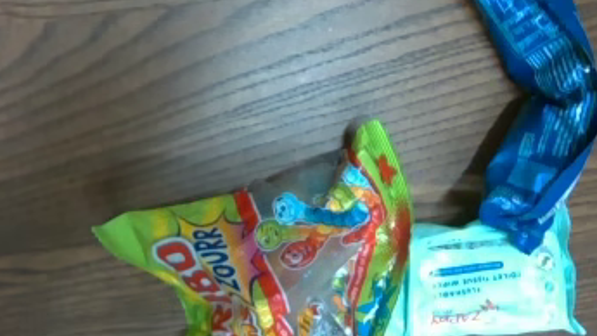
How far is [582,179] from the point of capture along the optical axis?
362mm

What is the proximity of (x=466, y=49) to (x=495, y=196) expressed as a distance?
0.09 metres

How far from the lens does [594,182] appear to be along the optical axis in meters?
0.36

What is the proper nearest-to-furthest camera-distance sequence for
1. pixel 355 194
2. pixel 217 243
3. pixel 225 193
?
pixel 217 243 → pixel 355 194 → pixel 225 193

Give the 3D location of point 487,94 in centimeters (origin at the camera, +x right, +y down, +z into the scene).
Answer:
(11.8, -4.6, 34.6)

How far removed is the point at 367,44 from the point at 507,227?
13.6cm

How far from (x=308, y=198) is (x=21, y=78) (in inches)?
6.58

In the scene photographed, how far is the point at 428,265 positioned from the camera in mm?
318

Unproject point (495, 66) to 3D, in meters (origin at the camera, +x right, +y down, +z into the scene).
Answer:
(0.123, -0.063, 0.345)

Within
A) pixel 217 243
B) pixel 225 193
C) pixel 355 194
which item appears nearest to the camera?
pixel 217 243

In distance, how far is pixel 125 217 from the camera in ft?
0.95

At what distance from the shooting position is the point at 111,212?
32.2 centimetres

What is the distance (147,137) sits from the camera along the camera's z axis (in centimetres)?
32.0

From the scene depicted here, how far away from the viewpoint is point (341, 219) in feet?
1.00

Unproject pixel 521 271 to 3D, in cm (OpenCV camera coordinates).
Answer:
(13.5, 6.2, 33.1)

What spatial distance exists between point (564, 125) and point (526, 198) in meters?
0.05

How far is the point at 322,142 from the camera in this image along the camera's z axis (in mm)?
335

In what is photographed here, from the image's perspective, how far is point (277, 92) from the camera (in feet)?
1.08

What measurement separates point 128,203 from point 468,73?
0.709 ft

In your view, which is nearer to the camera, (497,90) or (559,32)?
(559,32)

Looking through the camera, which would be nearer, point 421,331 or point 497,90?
point 421,331

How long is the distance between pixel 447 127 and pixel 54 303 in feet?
0.83

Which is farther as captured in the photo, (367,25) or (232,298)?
(367,25)
